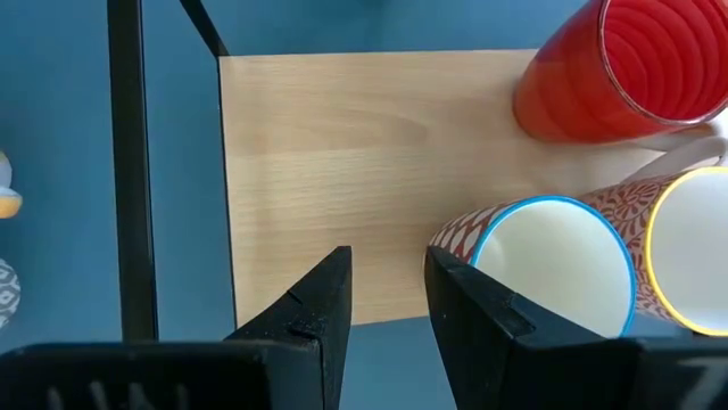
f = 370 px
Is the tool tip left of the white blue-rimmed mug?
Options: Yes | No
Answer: Yes
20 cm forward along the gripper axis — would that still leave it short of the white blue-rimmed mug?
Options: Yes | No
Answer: No
